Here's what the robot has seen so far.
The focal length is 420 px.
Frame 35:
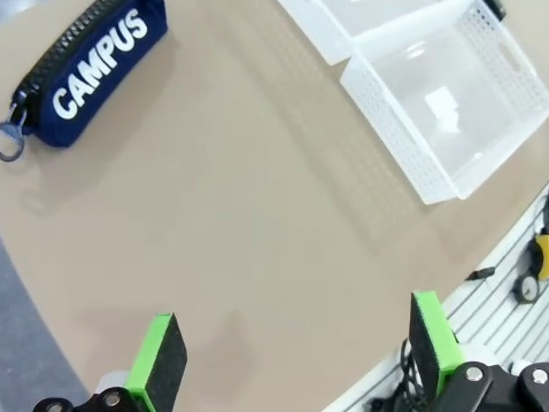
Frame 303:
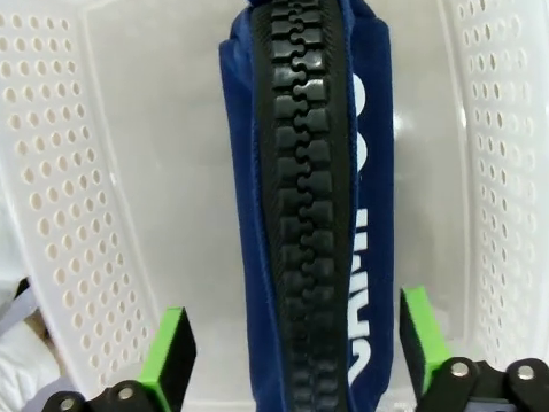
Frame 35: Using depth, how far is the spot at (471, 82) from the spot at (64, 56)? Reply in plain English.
Around 557 mm, point to point.
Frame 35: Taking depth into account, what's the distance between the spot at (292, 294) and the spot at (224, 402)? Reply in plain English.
Straight line: 133 mm.
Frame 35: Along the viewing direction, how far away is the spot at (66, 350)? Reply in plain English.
The spot at (66, 350) sits about 360 mm away.
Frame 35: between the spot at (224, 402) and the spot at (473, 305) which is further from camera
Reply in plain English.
The spot at (473, 305) sits farther back.
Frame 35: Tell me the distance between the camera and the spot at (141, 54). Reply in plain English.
448 mm.
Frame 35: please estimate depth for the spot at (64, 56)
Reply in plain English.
I'd estimate 335 mm.
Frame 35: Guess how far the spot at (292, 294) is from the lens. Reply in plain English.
About 432 mm from the camera.
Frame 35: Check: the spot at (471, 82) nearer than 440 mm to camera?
no
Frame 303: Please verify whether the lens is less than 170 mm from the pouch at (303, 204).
yes
